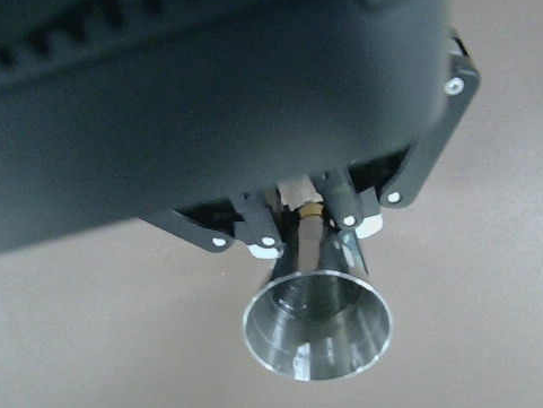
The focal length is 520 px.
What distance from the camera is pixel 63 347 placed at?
38.9 centimetres

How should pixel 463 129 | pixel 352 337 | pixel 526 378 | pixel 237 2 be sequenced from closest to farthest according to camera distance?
pixel 237 2 → pixel 352 337 → pixel 463 129 → pixel 526 378

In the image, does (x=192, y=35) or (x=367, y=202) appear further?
(x=367, y=202)

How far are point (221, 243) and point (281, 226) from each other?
23 millimetres

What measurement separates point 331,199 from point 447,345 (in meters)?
0.248

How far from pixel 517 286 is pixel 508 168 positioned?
0.085 metres

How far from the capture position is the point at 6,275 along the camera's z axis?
38.0cm

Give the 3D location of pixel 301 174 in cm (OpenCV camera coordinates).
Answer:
(0.4, -0.4, 6.7)

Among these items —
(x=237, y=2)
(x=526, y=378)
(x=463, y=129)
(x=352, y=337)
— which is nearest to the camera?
(x=237, y=2)

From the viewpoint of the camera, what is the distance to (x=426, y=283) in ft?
1.207

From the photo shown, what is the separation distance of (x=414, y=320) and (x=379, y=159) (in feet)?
0.739

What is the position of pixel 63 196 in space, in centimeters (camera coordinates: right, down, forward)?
(-2.6, -0.1, 6.7)

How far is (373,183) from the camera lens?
0.183m

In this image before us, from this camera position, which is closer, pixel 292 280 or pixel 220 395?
pixel 292 280

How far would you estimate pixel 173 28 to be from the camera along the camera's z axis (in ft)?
0.173

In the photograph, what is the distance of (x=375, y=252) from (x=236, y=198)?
21.0 centimetres

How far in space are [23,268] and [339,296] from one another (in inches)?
10.95

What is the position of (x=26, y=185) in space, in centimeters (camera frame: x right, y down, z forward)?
(-3.0, -0.2, 6.6)

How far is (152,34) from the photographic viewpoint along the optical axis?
53 millimetres

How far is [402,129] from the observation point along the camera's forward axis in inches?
2.41

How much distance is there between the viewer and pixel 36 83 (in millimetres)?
56

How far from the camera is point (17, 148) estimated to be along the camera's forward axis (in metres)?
0.062
